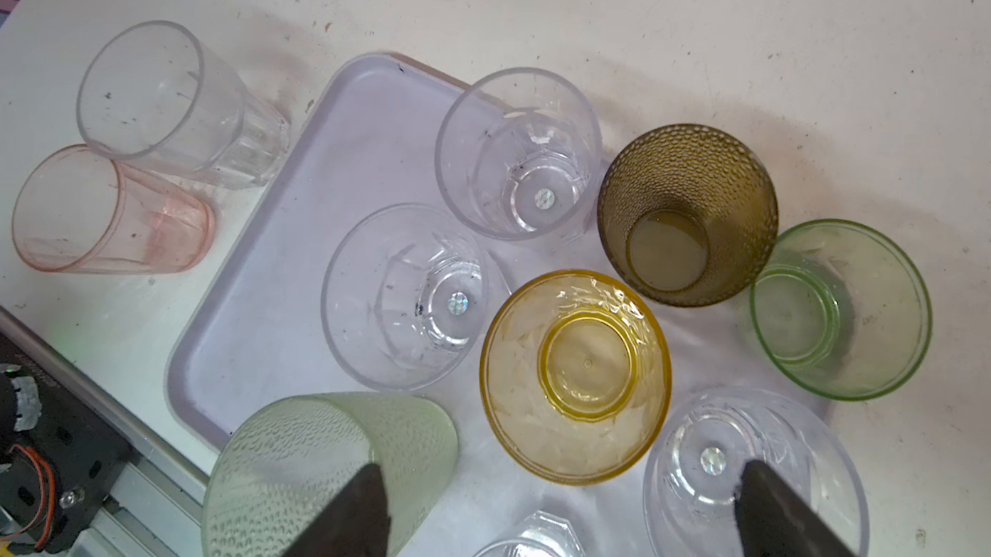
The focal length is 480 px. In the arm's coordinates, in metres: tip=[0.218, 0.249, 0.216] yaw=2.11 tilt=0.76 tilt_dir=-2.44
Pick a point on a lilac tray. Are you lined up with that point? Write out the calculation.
Lilac tray: pixel (284, 264)
Going straight down, the gripper lands at: (600, 403)
Offset right in the image ≈ -0.219 m
Offset up in the image ≈ 0.087 m
Image right, in the arm's axes = (cos(yaw), sin(yaw)) = (cos(2.11), sin(2.11)) = (-0.513, 0.858)
Image up, in the arm's axes = (-sin(yaw), cos(yaw)) = (-0.858, -0.513)
Move = offset right × image right + offset up × image up = -0.219 × (-0.513, 0.858) + 0.087 × (-0.858, -0.513) = (0.038, -0.233) m
Target = tip + move = (0.218, 0.249) + (0.038, -0.233) = (0.256, 0.016) m
Length of the move = √(0.038² + (-0.233)²) = 0.236 m
Lined up (within 0.02 m)? 0.236 ≥ 0.02, so no
